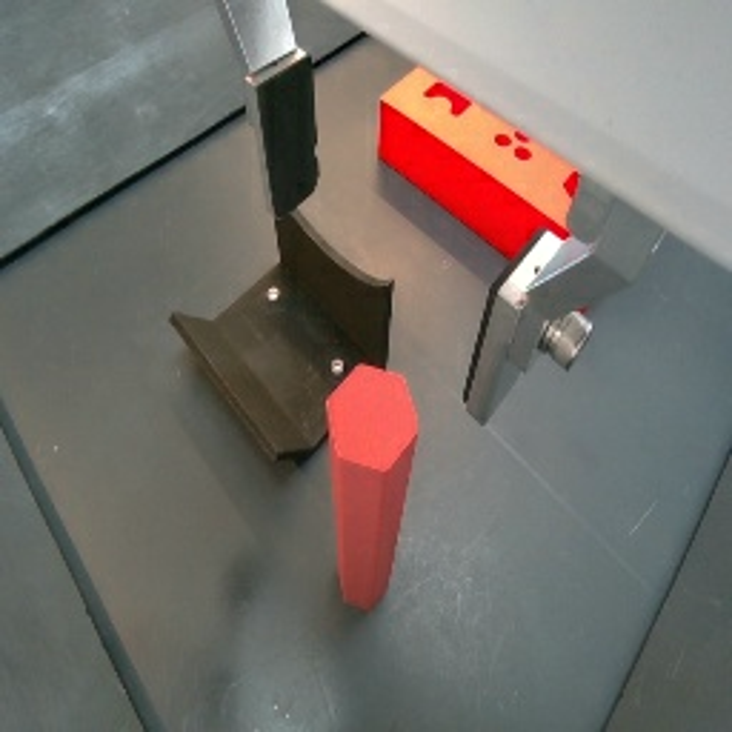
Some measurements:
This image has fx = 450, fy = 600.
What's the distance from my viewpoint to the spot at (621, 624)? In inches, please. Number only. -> 10.5
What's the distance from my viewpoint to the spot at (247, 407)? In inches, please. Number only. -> 11.4
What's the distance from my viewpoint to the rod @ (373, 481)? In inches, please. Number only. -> 6.0
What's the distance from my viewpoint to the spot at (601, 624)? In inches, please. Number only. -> 10.5
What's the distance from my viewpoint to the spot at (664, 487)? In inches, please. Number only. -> 12.0
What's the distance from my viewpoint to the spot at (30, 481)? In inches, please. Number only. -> 11.9
